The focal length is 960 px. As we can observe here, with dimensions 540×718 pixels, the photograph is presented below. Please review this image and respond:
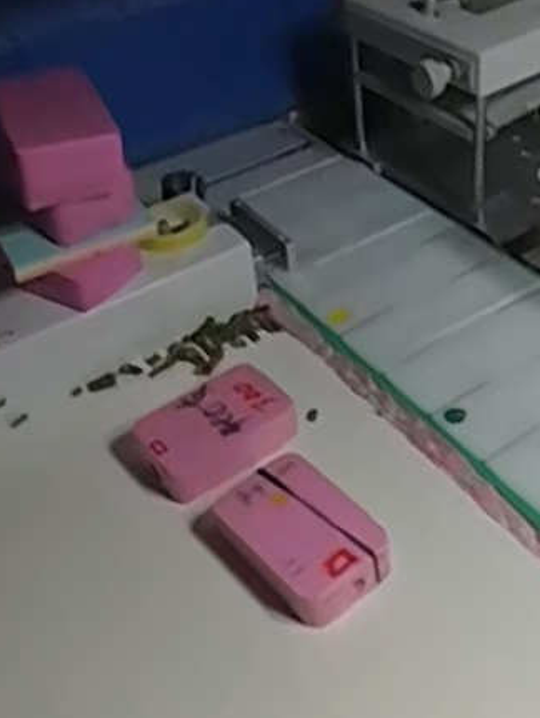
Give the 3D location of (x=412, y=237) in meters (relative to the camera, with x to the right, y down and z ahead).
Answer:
(0.084, -0.072, 0.561)

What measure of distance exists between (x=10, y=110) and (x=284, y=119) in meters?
0.320

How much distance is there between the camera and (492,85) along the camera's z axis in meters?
0.512

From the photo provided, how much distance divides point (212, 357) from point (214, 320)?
2.4 cm

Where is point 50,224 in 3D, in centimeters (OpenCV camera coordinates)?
(-10.5, -6.5, 46.2)

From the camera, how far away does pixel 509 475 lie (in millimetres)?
420

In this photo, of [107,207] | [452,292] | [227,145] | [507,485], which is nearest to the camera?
[507,485]

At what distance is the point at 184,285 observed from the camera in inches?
20.23

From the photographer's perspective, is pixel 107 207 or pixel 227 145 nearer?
pixel 107 207

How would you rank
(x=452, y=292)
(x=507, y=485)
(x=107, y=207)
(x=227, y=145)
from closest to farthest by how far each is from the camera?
1. (x=507, y=485)
2. (x=107, y=207)
3. (x=452, y=292)
4. (x=227, y=145)

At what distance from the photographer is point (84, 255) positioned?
479 mm

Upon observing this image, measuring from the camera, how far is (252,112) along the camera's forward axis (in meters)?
0.708

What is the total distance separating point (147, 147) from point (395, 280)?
223 millimetres

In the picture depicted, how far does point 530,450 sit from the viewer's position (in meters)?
0.427

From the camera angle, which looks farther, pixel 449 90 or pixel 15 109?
pixel 449 90

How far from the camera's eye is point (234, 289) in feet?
1.728

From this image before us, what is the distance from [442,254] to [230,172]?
0.191 meters

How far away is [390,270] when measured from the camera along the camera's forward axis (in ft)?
1.779

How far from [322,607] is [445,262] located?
0.239 metres

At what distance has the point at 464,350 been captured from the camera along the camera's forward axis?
48.3 centimetres

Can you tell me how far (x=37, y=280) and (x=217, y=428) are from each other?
0.386 ft

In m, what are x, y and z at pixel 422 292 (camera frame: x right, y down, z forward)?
(0.084, -0.037, 0.525)
